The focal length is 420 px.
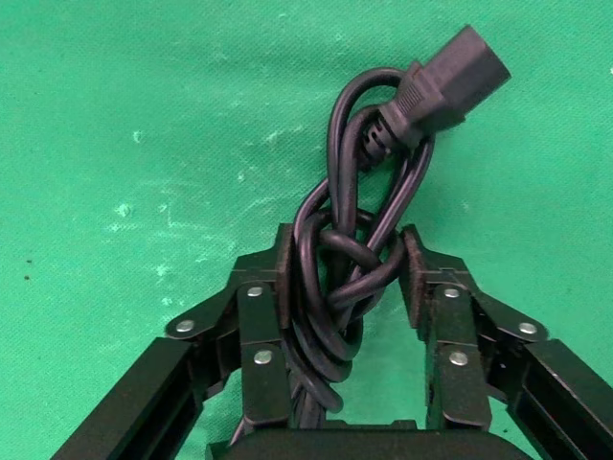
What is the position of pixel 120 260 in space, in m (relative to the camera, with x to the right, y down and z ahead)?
(-0.080, 0.013, 0.182)

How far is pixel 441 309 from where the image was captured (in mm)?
113

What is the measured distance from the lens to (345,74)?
16.6 centimetres

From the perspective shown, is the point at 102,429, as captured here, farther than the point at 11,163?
No

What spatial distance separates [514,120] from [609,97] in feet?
0.13

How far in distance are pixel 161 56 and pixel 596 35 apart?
173 millimetres

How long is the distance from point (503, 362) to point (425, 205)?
0.08 m

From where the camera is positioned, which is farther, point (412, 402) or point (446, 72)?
point (412, 402)

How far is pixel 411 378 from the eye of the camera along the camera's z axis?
19.0 centimetres

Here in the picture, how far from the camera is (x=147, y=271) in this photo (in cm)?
18.3

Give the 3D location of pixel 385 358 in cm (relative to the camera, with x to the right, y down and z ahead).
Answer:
(3.6, 5.9, 18.8)

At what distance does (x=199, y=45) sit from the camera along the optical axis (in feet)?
0.54

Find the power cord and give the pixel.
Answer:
(348, 279)

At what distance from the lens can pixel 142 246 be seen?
0.18 m

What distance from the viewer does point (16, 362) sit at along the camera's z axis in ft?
0.63

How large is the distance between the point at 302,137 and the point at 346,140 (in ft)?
0.10

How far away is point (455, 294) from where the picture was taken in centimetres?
11.9

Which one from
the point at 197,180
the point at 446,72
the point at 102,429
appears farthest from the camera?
the point at 197,180
